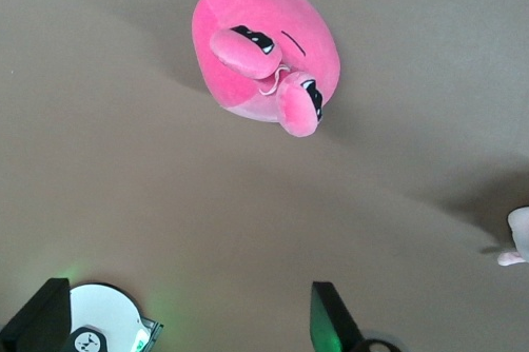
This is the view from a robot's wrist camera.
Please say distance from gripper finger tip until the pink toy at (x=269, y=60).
23 centimetres

